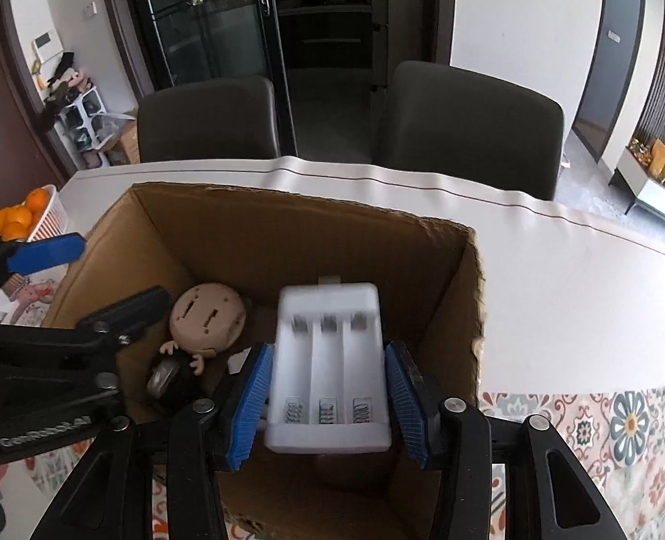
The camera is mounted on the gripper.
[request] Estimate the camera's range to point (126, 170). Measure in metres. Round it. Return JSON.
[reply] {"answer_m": 0.49}
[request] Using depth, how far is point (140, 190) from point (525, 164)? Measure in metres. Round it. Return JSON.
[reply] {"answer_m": 0.61}
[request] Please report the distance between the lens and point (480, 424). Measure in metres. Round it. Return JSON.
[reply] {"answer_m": 0.07}
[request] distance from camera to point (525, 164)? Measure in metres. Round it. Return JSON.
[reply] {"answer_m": 0.47}
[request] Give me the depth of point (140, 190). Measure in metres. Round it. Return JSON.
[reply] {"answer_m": 0.18}
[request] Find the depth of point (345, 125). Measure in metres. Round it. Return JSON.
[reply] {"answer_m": 1.88}
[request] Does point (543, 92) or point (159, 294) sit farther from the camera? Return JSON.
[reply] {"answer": "point (543, 92)"}
